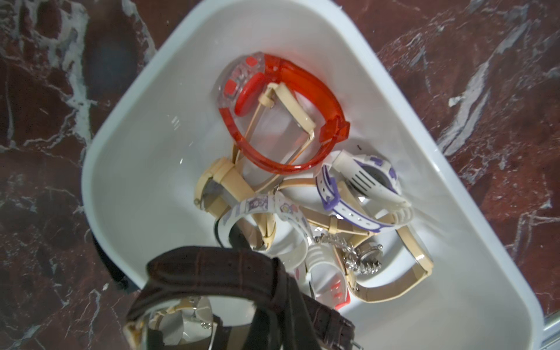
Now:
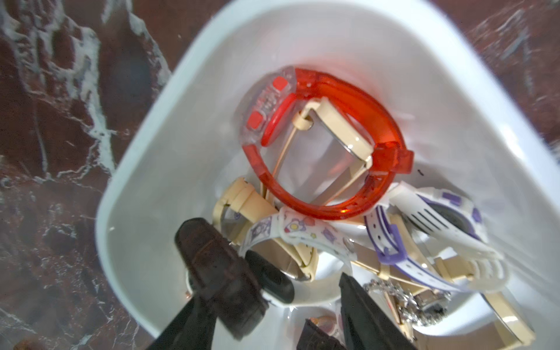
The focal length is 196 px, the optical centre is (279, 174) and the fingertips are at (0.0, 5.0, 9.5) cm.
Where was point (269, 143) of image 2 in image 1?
[241, 113]
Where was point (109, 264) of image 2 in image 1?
[94, 213]
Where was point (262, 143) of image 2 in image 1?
[236, 111]
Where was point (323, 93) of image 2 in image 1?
[284, 78]
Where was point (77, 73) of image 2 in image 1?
[61, 43]
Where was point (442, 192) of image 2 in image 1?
[370, 157]
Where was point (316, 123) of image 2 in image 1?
[277, 103]
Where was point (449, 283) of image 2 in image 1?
[373, 220]
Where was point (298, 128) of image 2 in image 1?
[262, 104]
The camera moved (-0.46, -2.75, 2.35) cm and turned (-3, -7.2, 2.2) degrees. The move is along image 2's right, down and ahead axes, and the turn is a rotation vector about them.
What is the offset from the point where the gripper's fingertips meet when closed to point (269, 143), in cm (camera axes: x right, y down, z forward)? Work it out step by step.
In image 1: (241, 113)
Lens distortion: small
Corrected for the turn = (241, 113) rotated by (3, 7.2, -2.2) degrees = (263, 104)
Shift in y = 104 - 143 = -39 px
Pixels from centre = 104 - 174 = -70 px
Depth = (focal length × move down - pixels from centre × move ahead) / shift = (196 × (-2.75) - (-70) × 2.35) / (-39) = (-539 - (-164.5)) / (-39) = -374.5 / (-39) = 9.6 cm
Right of the camera = (x - centre x) × depth / focal length = (269 - 279) × 9.6 / 196 = -0.5 cm
Down from the camera = (y - centre y) × depth / focal length = (143 - 174) × 9.6 / 196 = -1.5 cm
Offset = (right, down, depth) - fingertips = (-0.5, -1.5, 9.6) - (0.0, 5.0, 9.5) = (-0.5, -6.5, 0.1) cm
Between the fingers? no
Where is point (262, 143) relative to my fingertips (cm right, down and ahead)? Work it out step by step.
In image 1: (236, 111)
Lens distortion: small
Corrected for the turn = (236, 111) rotated by (3, 7.2, -2.2) degrees = (258, 102)
Shift in y = 102 - 143 = -41 px
Pixels from centre = 102 - 174 = -72 px
Depth = (focal length × move down - pixels from centre × move ahead) / shift = (196 × (-2.75) - (-72) × 2.35) / (-41) = (-539 - (-169.2)) / (-41) = -369.8 / (-41) = 9.0 cm
Right of the camera = (x - centre x) × depth / focal length = (262 - 279) × 9.0 / 196 = -0.8 cm
Down from the camera = (y - centre y) × depth / focal length = (143 - 174) × 9.0 / 196 = -1.4 cm
Offset = (right, down, depth) - fingertips = (-0.8, -1.4, 9.0) - (0.0, 5.0, 9.5) = (-0.8, -6.4, -0.5) cm
Between the fingers? no
